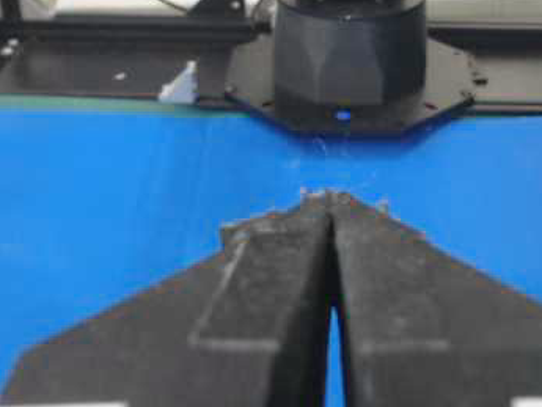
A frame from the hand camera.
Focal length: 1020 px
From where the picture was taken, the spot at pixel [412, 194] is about 71 cm away.
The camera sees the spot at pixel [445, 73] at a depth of 84 cm.
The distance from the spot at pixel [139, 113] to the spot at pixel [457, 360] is 75 cm.
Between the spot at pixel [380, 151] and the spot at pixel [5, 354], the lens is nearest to the spot at pixel [5, 354].
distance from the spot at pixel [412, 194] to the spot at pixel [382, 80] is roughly 11 cm
